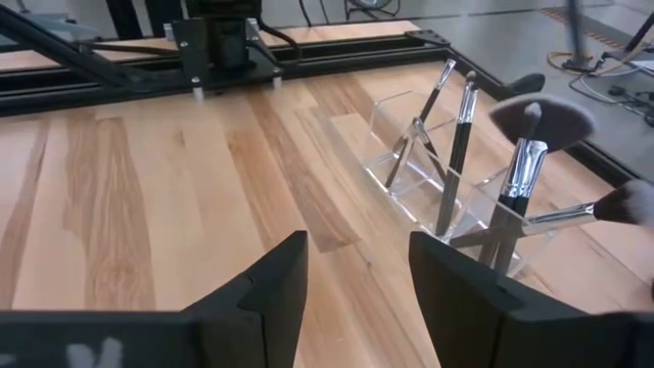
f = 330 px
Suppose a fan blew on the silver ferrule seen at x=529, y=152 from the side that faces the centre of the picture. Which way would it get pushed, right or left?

right

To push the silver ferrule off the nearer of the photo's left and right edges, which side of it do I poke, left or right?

left

